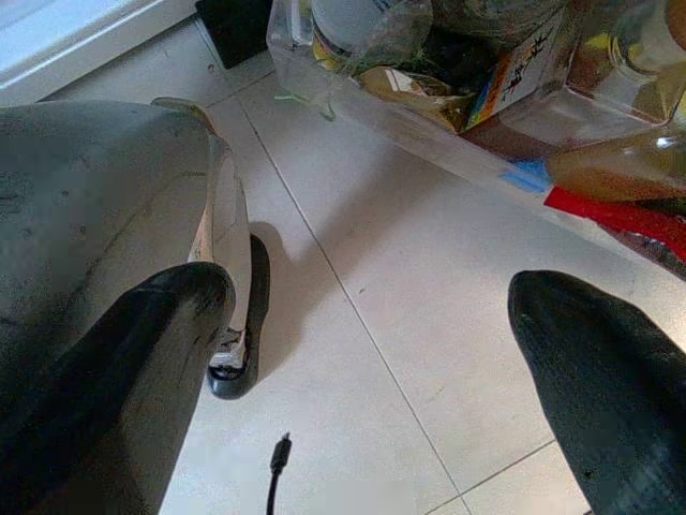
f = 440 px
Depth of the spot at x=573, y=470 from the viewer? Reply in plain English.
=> Close to 76 millimetres.
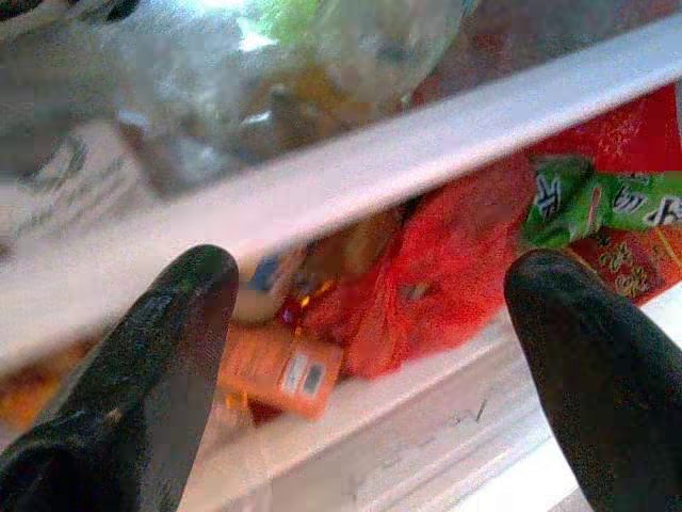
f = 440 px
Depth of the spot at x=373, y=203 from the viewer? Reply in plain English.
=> Close to 145 millimetres.
